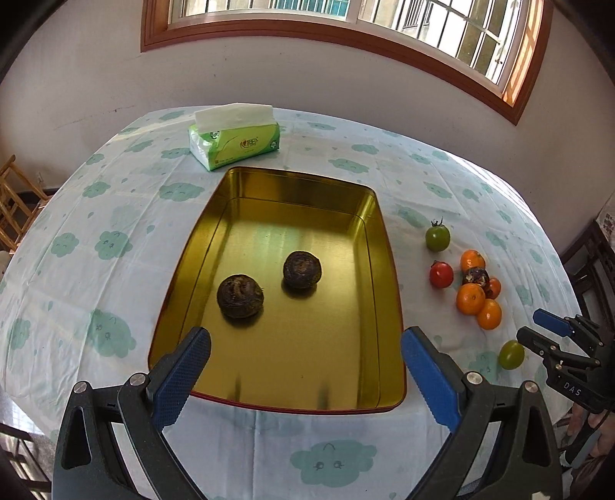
Query: How much distance separates the camera from the spot at (x=194, y=240)? (in mm) Tell me briefly.
Result: Along the camera's viewing axis, the spot at (x=194, y=240) is 190 millimeters out.
Query: How much distance separates the camera from the spot at (x=309, y=270)? (in mm) Tell me briefly.
Result: Along the camera's viewing axis, the spot at (x=309, y=270) is 214 millimeters out.
Query: How much distance separates the camera from the spot at (x=344, y=295)? (in mm) Tell me briefly.
Result: Along the camera's viewing axis, the spot at (x=344, y=295) is 231 millimeters out.
Query: How much distance separates the camera from the spot at (x=430, y=365)? (in mm) Tell me briefly.
Result: Along the camera's viewing axis, the spot at (x=430, y=365) is 77 millimeters out.
